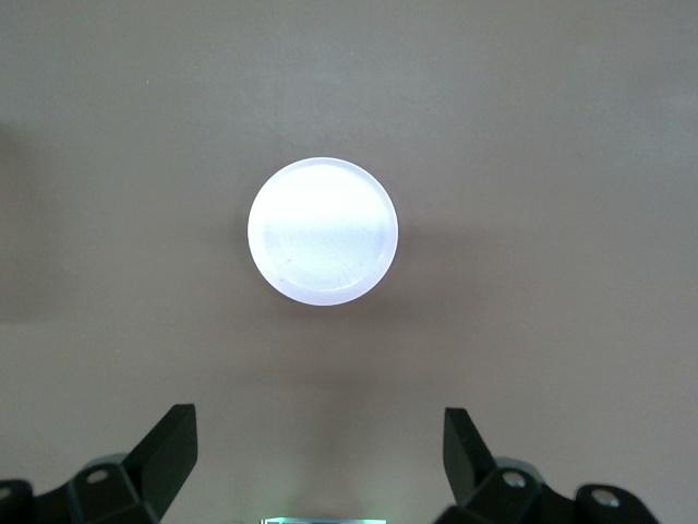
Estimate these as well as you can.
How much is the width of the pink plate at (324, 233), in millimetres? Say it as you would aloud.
one hundred eighty-six millimetres
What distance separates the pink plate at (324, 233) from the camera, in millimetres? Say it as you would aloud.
five hundred thirty-three millimetres
